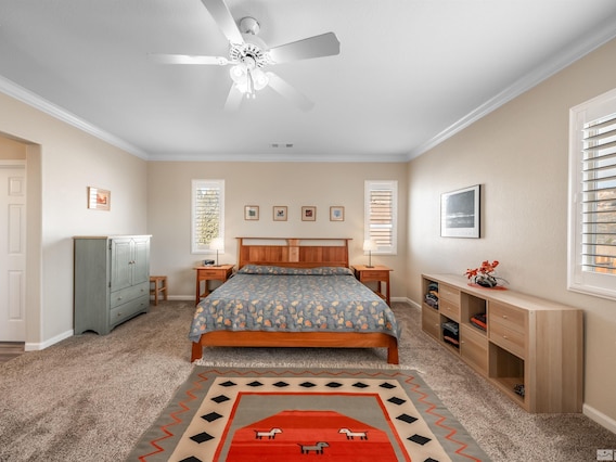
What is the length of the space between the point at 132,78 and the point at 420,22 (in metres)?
2.57

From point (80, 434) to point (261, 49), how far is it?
9.47ft

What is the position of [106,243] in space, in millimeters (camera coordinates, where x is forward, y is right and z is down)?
(3946, -2672, 165)

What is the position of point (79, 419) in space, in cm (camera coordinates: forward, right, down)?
(218, -168, 138)

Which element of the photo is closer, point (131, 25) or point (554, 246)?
point (131, 25)

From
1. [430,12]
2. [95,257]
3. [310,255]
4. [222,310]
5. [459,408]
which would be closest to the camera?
[430,12]

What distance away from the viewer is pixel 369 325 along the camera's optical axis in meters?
3.21

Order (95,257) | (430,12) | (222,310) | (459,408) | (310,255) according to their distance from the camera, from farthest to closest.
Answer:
(310,255) → (95,257) → (222,310) → (459,408) → (430,12)

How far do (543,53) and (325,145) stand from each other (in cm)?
310

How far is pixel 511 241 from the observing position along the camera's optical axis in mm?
3226

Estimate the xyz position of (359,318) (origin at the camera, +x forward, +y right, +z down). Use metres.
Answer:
(3.23, 0.53, 0.91)

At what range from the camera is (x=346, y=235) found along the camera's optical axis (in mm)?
5929

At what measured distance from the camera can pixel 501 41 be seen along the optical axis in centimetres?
241

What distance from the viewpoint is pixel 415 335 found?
4066 millimetres

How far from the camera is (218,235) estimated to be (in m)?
5.83

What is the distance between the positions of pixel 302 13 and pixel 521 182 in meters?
2.54

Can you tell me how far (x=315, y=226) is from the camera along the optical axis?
5.92m

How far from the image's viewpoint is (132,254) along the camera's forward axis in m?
4.58

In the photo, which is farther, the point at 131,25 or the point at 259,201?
the point at 259,201

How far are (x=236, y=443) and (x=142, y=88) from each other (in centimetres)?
330

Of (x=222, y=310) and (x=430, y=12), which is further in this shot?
(x=222, y=310)

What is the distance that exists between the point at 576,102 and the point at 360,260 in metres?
3.91

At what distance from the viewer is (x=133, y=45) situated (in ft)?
7.76
